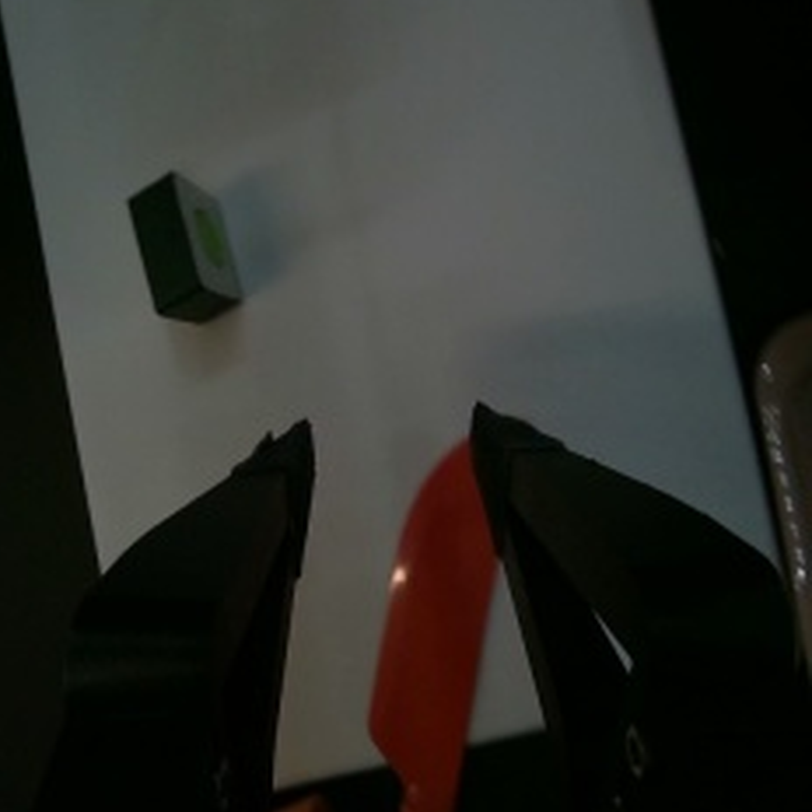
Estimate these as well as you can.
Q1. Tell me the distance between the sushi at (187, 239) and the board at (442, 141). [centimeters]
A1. 10.7 cm

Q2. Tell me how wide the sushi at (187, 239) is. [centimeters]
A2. 3.4 cm

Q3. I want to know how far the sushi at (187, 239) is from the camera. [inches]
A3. 8.5 in

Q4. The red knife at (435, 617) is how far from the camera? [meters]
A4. 0.220 m

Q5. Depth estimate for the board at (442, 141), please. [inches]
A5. 8.8 in

